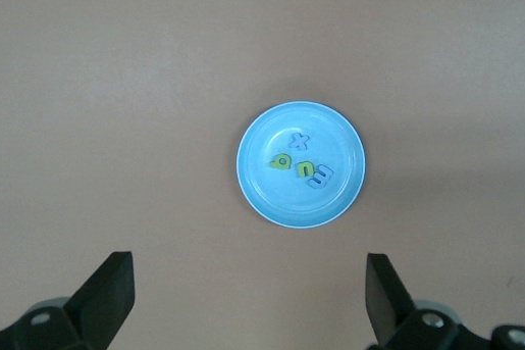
- How wide is the blue plate, so I know how far to open the claw?
- roughly 19.9 centimetres
- Depth reading at the blue plate?
- roughly 63.3 centimetres
